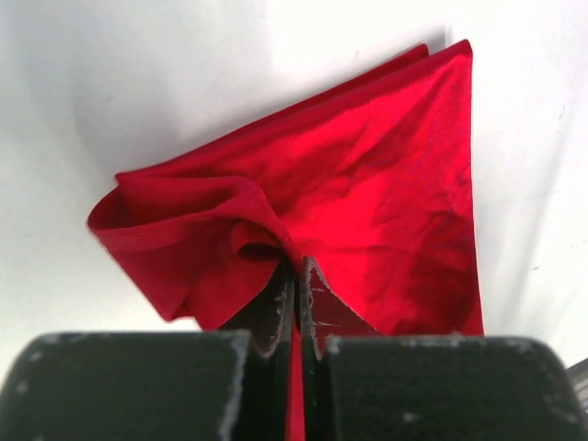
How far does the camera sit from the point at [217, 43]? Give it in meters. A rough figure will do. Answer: 0.14 meters
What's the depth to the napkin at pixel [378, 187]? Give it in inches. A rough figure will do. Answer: 8 inches
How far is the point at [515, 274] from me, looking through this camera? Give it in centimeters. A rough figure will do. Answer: 29 centimeters
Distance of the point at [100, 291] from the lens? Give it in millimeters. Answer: 160 millimeters
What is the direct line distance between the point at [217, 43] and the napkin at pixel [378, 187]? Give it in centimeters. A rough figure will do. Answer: 10 centimeters
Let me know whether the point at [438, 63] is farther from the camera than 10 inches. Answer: nope
